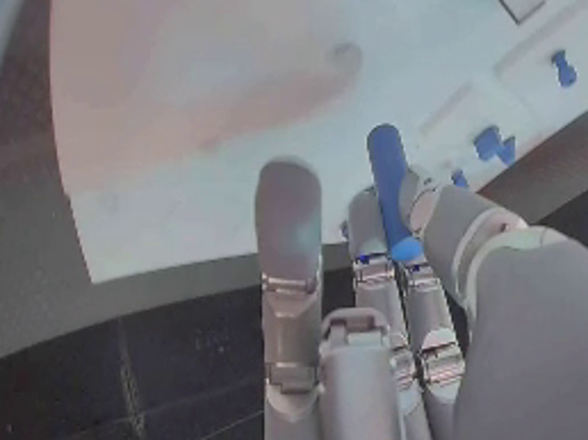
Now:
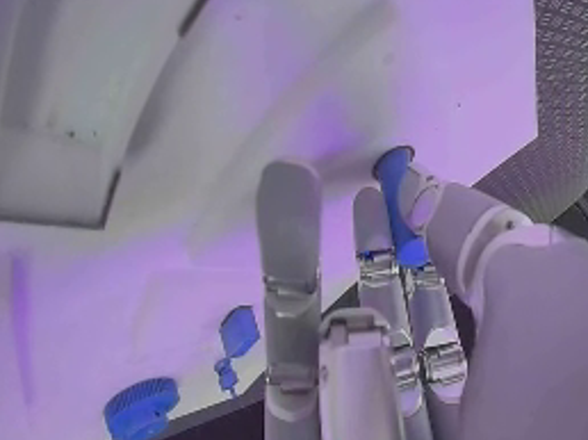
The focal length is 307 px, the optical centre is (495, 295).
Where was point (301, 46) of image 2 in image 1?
out of view
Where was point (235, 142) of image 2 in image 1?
[555, 10]
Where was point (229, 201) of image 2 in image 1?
[532, 42]
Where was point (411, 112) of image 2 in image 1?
out of view
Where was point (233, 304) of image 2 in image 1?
[485, 122]
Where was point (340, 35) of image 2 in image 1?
out of view
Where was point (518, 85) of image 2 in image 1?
out of view
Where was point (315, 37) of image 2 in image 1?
out of view
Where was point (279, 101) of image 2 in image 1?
out of view
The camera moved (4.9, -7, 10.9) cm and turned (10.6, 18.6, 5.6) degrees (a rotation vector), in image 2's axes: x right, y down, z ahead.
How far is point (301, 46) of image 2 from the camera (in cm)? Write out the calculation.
Same point in image 1: out of view, so can't triangulate
Depth by eye ≈ 6.5 cm
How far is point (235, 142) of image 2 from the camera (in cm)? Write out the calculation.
Same point in image 1: (555, 10)
Lens distortion: too large to triangulate
Depth by eye ≈ 7.0 cm
